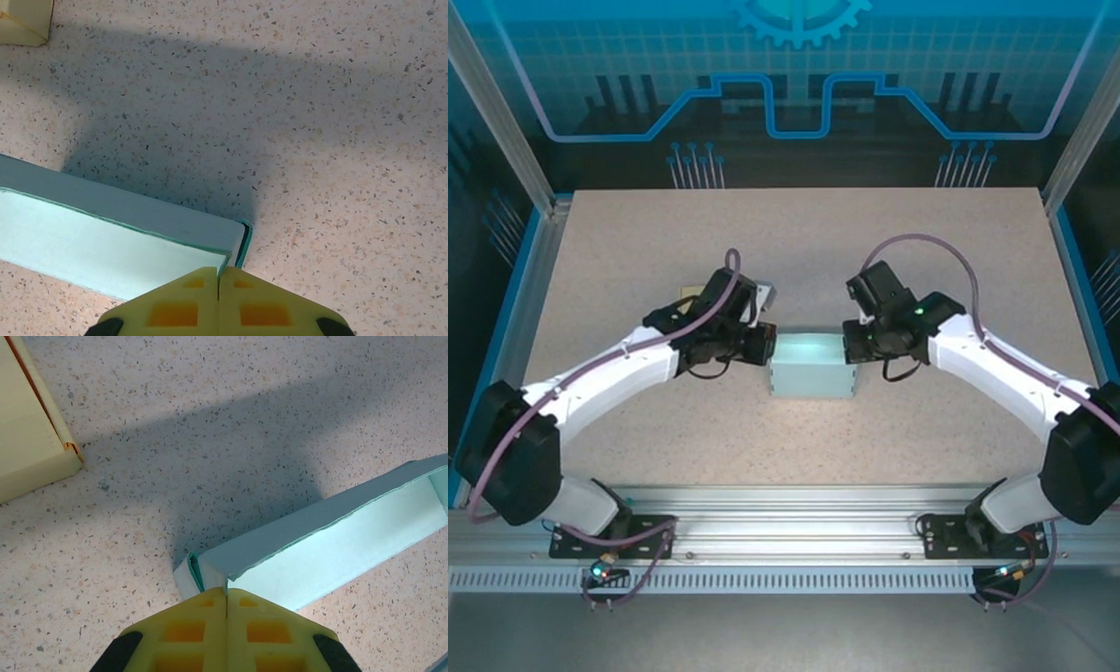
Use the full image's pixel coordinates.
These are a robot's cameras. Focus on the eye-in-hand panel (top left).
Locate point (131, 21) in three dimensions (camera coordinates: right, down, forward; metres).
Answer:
(-0.069, -0.109, 0.230)

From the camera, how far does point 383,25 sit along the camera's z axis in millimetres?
205

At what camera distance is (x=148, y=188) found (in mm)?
228

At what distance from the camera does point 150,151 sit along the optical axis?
22.8 centimetres

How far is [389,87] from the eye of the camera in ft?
0.67

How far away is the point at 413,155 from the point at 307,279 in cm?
10.6

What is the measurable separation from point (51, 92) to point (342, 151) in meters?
0.22

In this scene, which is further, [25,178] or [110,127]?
[110,127]

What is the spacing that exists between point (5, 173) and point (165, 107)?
0.12 metres

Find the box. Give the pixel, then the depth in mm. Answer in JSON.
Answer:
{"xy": [92, 229], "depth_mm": 118}

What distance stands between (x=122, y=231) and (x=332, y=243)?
147mm

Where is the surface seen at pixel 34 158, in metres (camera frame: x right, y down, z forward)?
(-0.151, -0.008, 0.242)

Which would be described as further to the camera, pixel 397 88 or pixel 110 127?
pixel 110 127

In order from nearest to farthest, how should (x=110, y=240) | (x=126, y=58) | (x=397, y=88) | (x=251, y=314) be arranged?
(x=251, y=314) → (x=110, y=240) → (x=397, y=88) → (x=126, y=58)

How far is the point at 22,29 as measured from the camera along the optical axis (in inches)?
8.41

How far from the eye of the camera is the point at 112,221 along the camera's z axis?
0.379 feet

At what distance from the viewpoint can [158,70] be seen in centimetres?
22.7

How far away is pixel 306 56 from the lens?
0.21 meters
